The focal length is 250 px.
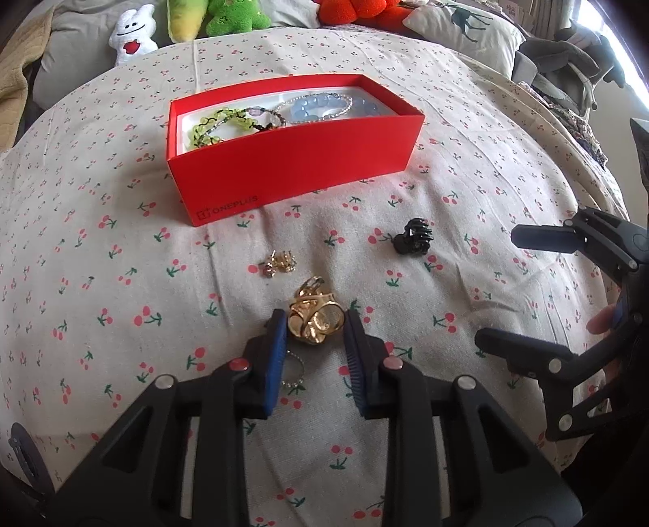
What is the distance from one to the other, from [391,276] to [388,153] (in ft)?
0.31

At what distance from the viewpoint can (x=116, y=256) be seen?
0.13 m

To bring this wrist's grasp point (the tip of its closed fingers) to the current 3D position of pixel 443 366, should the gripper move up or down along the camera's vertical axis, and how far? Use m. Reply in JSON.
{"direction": "down", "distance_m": 0.026}

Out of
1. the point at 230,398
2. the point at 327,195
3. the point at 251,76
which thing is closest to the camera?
the point at 230,398

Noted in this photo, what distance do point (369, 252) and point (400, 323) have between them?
4.9 cm

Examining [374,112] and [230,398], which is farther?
[374,112]

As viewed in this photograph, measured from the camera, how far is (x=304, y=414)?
0.10 metres

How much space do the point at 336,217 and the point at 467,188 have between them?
13.3 cm

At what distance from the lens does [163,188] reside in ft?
0.54

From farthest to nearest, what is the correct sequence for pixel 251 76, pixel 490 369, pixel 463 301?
pixel 251 76 > pixel 463 301 > pixel 490 369

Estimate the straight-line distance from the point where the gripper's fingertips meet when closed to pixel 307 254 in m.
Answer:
0.04

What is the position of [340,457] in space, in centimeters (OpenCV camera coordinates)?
(1.3, 9.3, 8.6)

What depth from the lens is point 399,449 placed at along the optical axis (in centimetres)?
4.4

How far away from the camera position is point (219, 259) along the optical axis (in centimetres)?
14.0

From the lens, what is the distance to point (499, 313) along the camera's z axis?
0.12 metres

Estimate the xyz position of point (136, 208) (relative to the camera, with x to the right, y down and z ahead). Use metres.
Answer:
(-0.132, -0.035, 0.149)

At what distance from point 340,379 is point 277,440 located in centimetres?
4.4

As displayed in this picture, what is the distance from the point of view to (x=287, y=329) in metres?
0.12

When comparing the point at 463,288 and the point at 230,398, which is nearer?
the point at 230,398

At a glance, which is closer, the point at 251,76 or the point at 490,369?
the point at 490,369

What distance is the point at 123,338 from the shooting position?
107 millimetres

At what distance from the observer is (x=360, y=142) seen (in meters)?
0.15

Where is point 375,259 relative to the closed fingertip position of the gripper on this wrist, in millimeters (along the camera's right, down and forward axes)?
(38, -32, 20)

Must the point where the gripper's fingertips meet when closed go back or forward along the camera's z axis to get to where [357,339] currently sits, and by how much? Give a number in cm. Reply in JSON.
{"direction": "back", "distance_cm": 3.7}

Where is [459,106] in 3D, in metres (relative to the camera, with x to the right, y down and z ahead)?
(0.237, -0.242, 0.299)

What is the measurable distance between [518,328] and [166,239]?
0.768 ft

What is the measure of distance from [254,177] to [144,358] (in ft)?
0.41
